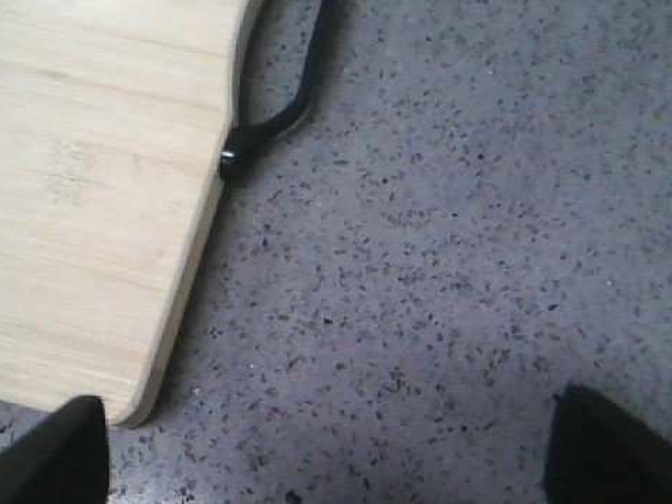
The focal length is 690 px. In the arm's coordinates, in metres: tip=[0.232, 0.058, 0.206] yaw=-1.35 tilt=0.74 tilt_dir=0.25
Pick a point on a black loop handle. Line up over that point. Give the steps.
Black loop handle: pixel (320, 37)
Where the gripper would land: (350, 477)
Offset right in the image ≈ -0.004 m
Offset up in the image ≈ 0.141 m
Image right, in the arm's axes = (cos(yaw), sin(yaw)) = (cos(-1.35), sin(-1.35)) = (0.219, -0.976)
Image up, in the arm's axes = (-sin(yaw), cos(yaw)) = (0.976, 0.219)
Move = offset right × image right + offset up × image up = -0.004 × (0.219, -0.976) + 0.141 × (0.976, 0.219) = (0.137, 0.035) m
Goal = tip + move = (0.232, 0.058) + (0.137, 0.035) = (0.369, 0.093) m
Distance to move = √(0.137² + 0.035²) = 0.141 m
Lined up already (within 0.02 m)? 0.141 ≥ 0.02, so no
